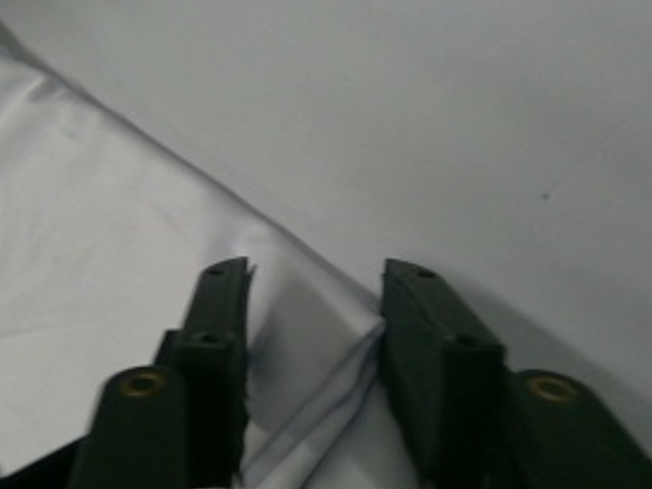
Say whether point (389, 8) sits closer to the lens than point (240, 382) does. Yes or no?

no

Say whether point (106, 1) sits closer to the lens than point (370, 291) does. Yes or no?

no

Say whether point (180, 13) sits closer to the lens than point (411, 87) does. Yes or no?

no

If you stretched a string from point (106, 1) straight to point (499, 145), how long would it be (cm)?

approximately 14.7 centimeters

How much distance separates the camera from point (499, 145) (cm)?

approximately 12.1 centimeters

